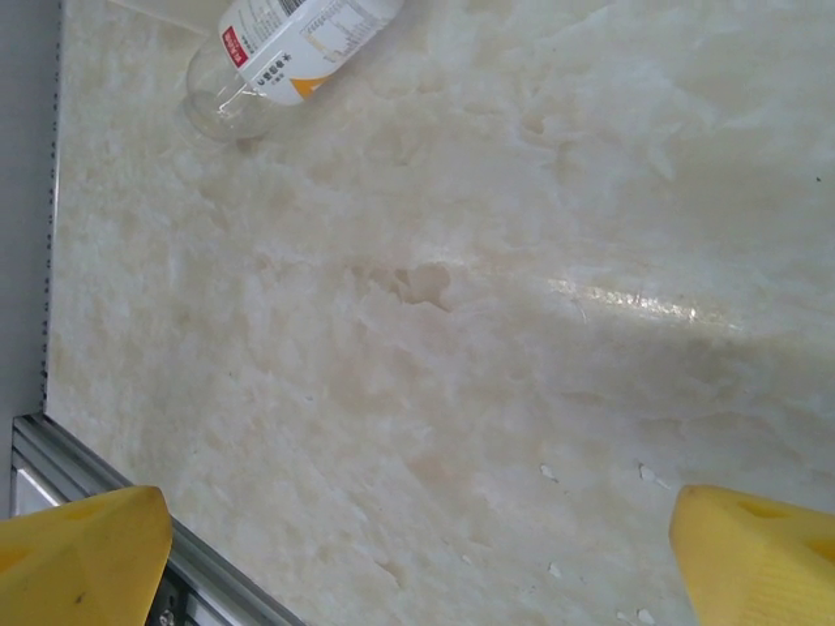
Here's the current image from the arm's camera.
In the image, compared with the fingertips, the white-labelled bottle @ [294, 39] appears higher.
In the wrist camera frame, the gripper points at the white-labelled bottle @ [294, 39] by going up.
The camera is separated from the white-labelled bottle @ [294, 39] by 11.4 in.
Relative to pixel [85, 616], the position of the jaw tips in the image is higher.
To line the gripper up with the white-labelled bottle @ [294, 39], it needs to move 2.8 in left.
